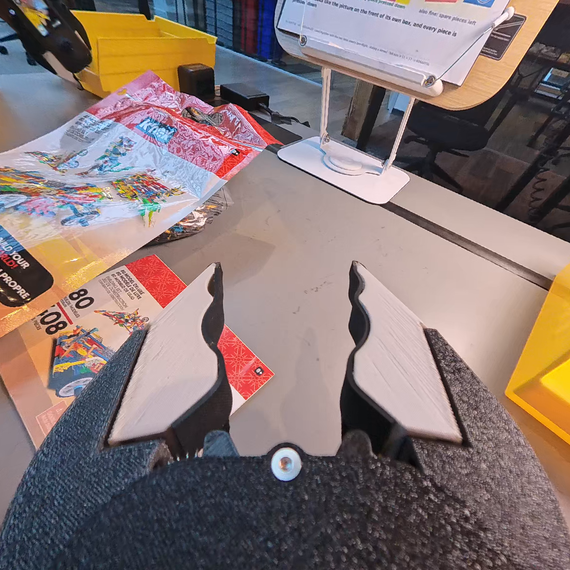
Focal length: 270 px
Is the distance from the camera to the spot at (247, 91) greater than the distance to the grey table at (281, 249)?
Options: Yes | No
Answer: Yes
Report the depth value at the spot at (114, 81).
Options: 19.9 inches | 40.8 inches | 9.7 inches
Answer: 19.9 inches
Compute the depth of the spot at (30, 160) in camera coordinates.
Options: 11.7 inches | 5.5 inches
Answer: 11.7 inches
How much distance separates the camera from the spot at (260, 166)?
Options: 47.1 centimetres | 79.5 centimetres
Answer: 47.1 centimetres
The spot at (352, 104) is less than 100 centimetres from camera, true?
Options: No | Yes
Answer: No
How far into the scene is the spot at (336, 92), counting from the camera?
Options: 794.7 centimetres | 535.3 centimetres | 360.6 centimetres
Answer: 360.6 centimetres
